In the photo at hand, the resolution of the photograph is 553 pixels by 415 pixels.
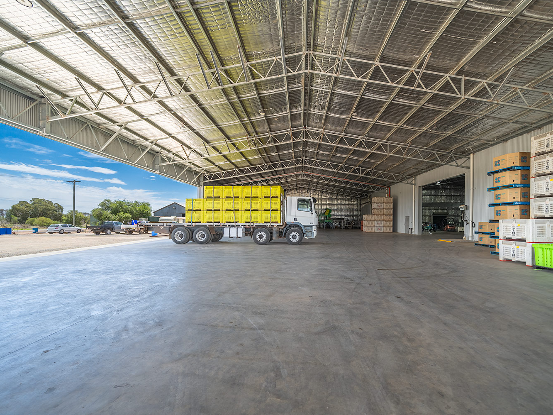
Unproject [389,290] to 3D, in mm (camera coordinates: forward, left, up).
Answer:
(5689, -2433, -1767)

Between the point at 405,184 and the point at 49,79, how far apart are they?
30.8 metres

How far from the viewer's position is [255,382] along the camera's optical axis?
8.23 ft

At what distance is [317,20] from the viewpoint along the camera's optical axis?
9.24 m

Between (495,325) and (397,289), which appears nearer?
(495,325)

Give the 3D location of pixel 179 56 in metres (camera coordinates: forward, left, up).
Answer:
(10.25, 3.48, 5.52)

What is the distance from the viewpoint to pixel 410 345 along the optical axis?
10.4 feet

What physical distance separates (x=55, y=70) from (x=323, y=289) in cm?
1183

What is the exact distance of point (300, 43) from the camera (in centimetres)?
1046

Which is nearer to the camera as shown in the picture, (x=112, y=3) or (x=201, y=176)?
(x=112, y=3)

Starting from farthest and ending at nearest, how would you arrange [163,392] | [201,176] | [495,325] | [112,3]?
[201,176]
[112,3]
[495,325]
[163,392]

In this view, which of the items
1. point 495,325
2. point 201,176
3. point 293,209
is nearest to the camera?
point 495,325

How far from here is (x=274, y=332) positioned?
3645mm

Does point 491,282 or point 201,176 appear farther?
point 201,176

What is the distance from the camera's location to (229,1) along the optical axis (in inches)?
314

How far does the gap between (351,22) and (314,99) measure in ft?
20.8

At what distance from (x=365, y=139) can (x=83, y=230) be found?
39.4m

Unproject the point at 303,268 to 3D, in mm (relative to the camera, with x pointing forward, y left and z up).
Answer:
(8415, -848, -1890)

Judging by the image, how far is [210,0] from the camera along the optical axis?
7832 millimetres

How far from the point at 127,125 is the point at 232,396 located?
52.4ft

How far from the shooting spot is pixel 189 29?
29.4ft

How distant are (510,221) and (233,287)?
10.1m

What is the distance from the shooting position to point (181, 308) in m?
4.71
